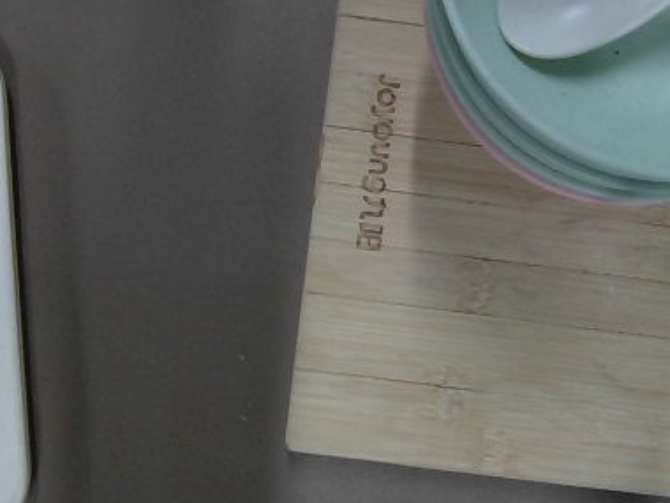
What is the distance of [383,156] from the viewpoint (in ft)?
1.058

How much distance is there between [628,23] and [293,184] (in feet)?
0.486

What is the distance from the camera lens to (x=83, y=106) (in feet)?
1.126

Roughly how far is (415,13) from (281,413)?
171 millimetres

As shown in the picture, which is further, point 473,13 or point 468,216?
point 468,216

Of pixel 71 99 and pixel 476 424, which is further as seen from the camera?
pixel 71 99

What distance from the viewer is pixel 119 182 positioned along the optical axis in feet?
1.127

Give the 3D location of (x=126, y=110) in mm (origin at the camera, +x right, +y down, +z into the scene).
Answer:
(-86, -58, 342)

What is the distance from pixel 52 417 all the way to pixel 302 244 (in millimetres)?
127

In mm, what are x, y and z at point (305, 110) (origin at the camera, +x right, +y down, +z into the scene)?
(-12, -58, 335)

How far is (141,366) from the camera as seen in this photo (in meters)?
0.346

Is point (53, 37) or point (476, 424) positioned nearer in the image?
point (476, 424)

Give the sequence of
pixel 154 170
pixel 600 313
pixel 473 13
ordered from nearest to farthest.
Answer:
pixel 473 13
pixel 600 313
pixel 154 170

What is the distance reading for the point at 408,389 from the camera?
0.323 meters

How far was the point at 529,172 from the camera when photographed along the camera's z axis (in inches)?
9.72

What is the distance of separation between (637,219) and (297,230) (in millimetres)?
138

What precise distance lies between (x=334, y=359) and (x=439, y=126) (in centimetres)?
10.1

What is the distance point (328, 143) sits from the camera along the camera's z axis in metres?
0.324

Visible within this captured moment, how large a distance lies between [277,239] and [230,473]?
99 millimetres

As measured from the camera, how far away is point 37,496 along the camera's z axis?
352 mm

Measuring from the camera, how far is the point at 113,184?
344 millimetres

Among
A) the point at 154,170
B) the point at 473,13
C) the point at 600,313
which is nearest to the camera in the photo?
the point at 473,13

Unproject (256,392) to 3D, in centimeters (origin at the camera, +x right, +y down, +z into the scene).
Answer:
(-3.2, 5.8, 34.2)
